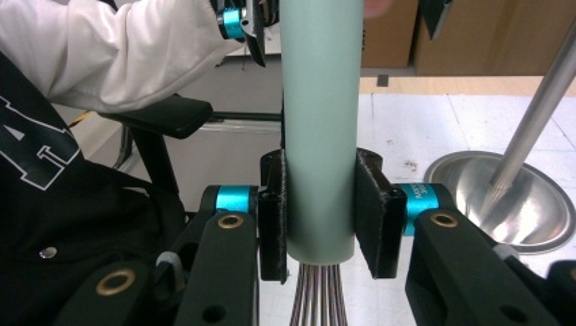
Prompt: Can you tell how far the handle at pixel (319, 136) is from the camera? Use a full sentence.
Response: Looking through the camera, the handle at pixel (319, 136) is about 8.8 centimeters away.

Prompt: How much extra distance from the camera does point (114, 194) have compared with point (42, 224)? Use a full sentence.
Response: Taking point (42, 224) as the reference, point (114, 194) is farther away by 9.3 centimeters.

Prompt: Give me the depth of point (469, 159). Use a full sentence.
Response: The distance from the camera to point (469, 159) comes out to 37.5 centimeters.

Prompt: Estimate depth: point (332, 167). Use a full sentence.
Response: The distance from the camera to point (332, 167) comes out to 9.1 centimeters.

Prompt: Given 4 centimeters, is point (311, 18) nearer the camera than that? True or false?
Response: false

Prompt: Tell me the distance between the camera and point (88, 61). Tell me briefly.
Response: Judging by eye, point (88, 61) is 36.5 centimeters from the camera.

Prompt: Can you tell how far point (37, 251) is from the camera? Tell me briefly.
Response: The camera is separated from point (37, 251) by 35.7 centimeters.

